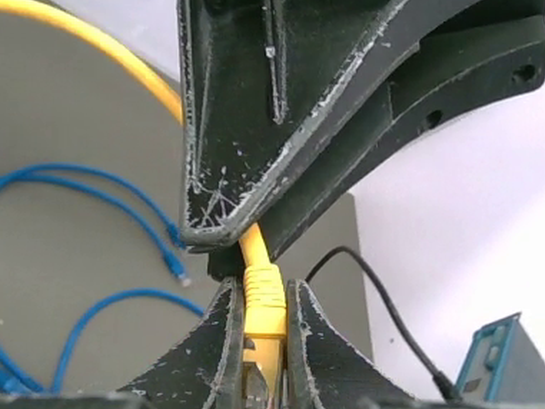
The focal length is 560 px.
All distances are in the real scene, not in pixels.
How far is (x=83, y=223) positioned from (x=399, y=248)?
52.8 cm

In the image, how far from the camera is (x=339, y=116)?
137 mm

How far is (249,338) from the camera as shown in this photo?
114 mm

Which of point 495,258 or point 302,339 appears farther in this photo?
point 495,258

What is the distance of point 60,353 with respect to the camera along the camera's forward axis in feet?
1.648

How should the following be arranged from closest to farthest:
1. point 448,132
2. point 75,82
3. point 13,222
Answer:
point 13,222, point 75,82, point 448,132

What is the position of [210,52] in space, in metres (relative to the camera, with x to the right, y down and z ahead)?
(-0.017, -0.042, 0.157)

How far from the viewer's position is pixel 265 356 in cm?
11.3

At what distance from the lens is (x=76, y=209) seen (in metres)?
0.581

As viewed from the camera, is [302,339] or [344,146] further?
[344,146]

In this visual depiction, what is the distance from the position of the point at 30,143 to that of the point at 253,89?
49.3 cm

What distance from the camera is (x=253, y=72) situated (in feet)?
0.491

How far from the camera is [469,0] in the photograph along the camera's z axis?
0.465ft

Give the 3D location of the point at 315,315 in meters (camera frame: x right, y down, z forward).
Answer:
(0.009, 0.023, 0.118)

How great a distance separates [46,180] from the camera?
0.568m

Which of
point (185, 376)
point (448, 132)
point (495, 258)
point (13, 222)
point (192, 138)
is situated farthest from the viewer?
point (448, 132)

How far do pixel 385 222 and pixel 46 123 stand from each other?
0.577 meters

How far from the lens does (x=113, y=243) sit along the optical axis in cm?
59.6

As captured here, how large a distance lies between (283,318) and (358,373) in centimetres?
3.4

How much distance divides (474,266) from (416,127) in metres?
0.693

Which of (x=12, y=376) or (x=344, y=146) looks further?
(x=12, y=376)

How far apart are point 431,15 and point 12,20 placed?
23.88 inches

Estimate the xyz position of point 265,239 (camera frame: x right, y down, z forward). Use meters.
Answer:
(-0.002, 0.009, 0.150)
